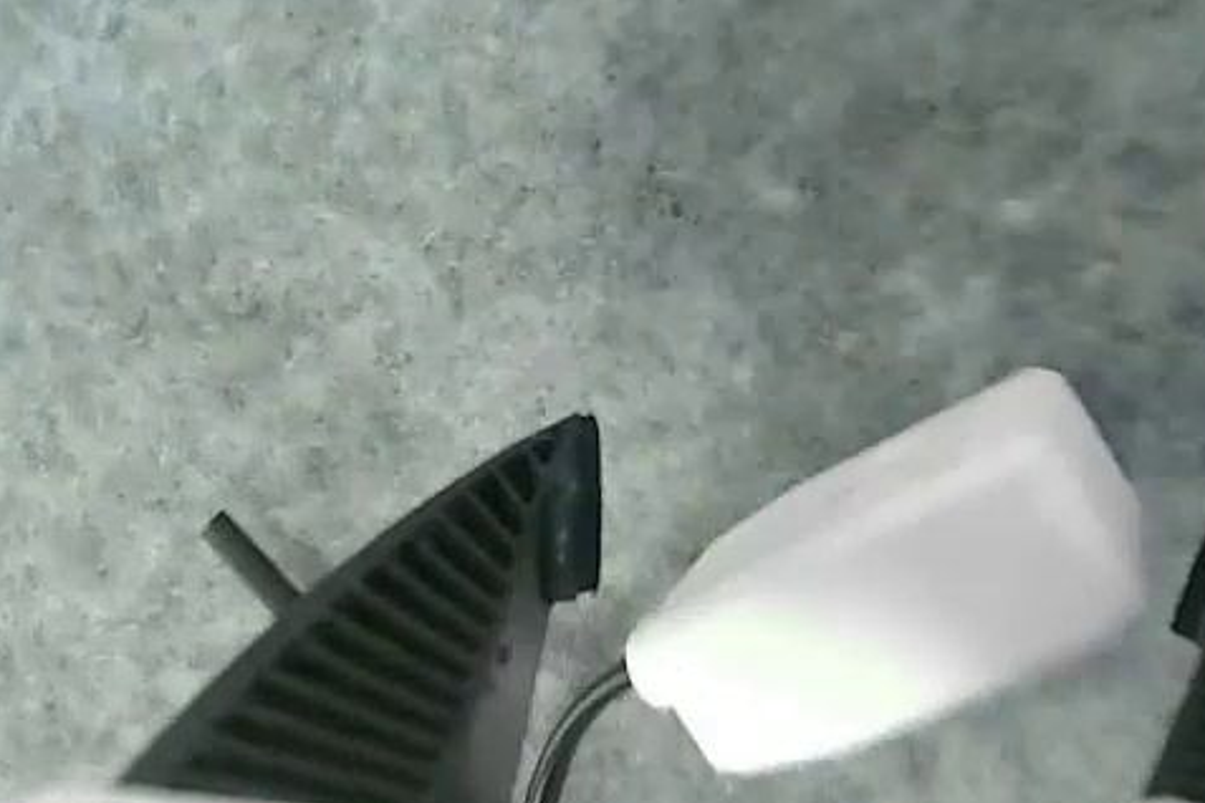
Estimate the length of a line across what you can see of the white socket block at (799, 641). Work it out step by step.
Actual span ≈ 2.6 cm
Endpoints: (740, 524), (856, 752)
Span in the image = sqrt((856 - 740)^2 + (752 - 524)^2) = 256 px
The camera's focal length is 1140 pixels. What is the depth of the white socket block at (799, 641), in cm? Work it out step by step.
Distance from the camera = focal length * actual span / span in the image = 1140 * 2.6 / 256 = 11.6 cm
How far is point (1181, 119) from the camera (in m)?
0.12
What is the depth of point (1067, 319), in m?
0.13
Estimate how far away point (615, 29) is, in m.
0.15
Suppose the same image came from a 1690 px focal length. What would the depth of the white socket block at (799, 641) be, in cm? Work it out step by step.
Distance from the camera = focal length * actual span / span in the image = 1690 * 2.6 / 256 = 17.2 cm
